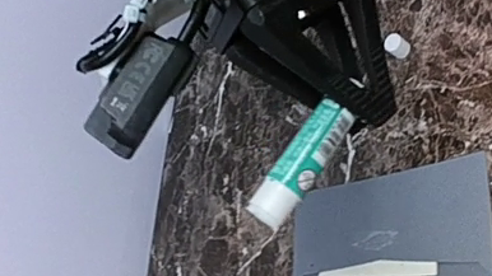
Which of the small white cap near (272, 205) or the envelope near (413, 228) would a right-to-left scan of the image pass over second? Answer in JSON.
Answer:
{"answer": "the small white cap"}
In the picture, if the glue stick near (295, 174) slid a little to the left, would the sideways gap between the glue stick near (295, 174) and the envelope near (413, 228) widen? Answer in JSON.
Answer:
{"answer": "yes"}
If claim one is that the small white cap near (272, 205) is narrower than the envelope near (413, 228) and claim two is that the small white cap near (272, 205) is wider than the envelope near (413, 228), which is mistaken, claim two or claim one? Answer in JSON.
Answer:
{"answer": "claim two"}
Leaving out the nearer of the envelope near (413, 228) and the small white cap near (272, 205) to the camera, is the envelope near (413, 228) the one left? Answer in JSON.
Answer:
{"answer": "yes"}
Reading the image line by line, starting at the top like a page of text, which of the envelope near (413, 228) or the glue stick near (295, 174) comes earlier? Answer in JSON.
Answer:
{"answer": "the glue stick"}
